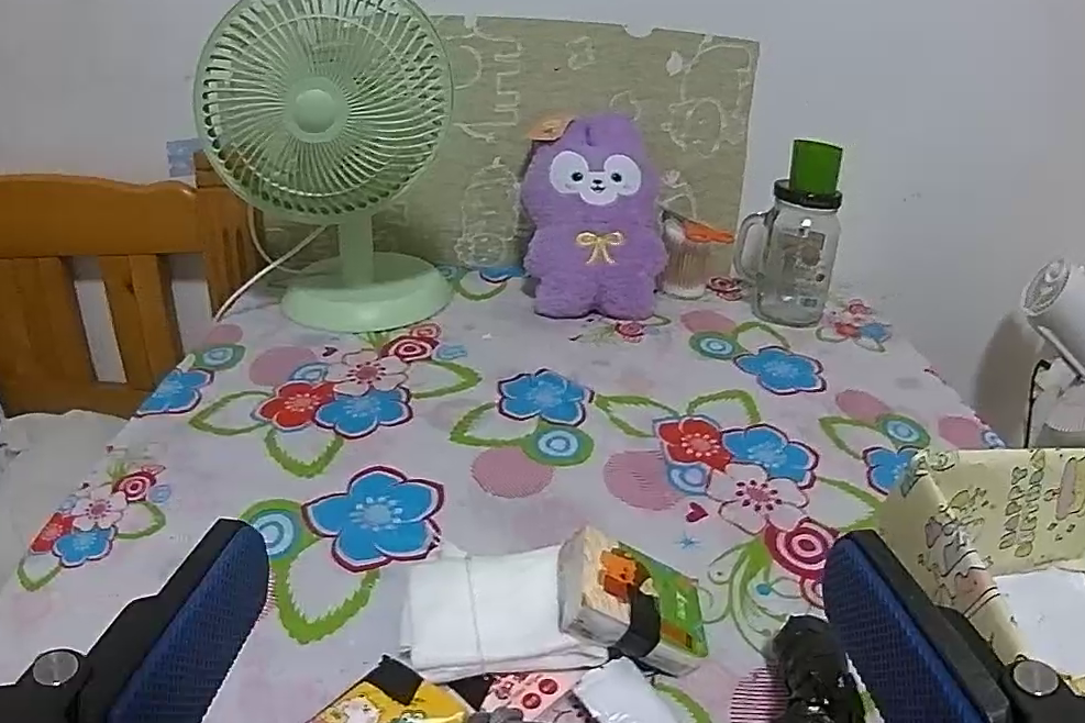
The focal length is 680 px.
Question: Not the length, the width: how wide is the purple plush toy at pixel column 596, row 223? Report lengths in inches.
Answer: 5.3 in

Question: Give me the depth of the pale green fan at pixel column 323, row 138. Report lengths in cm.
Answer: 49.3 cm

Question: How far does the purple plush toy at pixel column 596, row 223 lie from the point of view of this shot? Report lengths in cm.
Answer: 64.4 cm

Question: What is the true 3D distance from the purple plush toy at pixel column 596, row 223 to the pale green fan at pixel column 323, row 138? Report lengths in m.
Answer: 0.272 m

